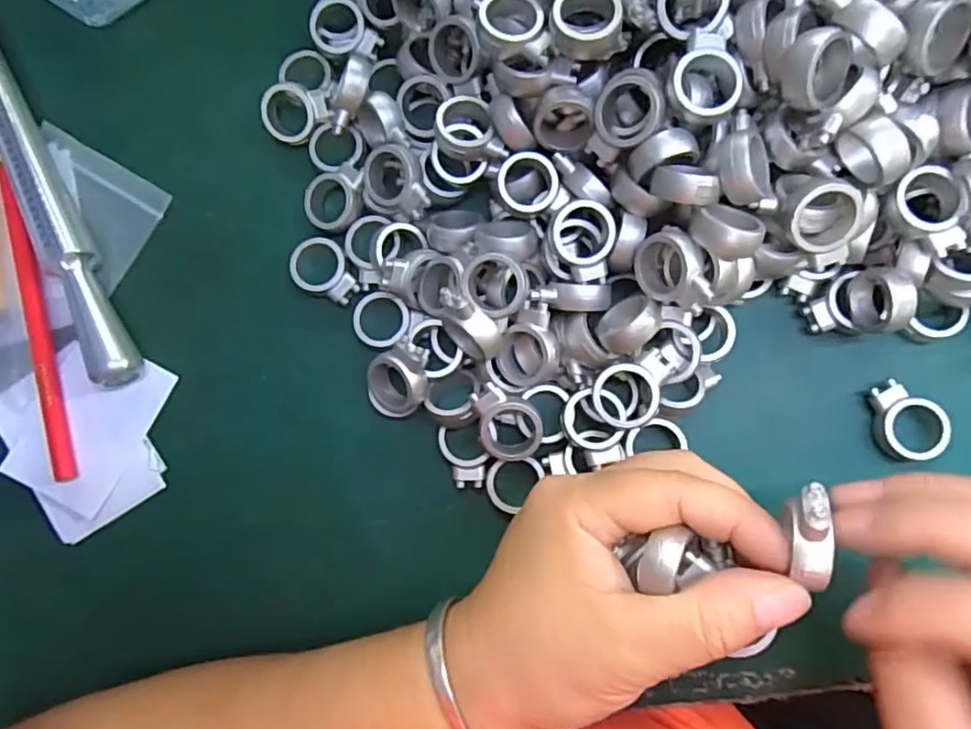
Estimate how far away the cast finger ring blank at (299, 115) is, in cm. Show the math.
Opposite edges: (260, 113), (330, 113)
Physical size ≈ 3.3 cm
Apparent size = 330 − 260 = 70 px
Focal length ≈ 610 px
Distance = focal length × physical size / apparent size = 610 × 3.3 / 70 = 28.8 cm
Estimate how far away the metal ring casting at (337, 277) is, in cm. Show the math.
Opposite edges: (311, 237), (343, 305)
Physical size ≈ 3.4 cm
Apparent size = √((343 − 311)² + (305 − 237)²) = 75 px
Distance = focal length × physical size / apparent size = 610 × 3.4 / 75 = 27.7 cm
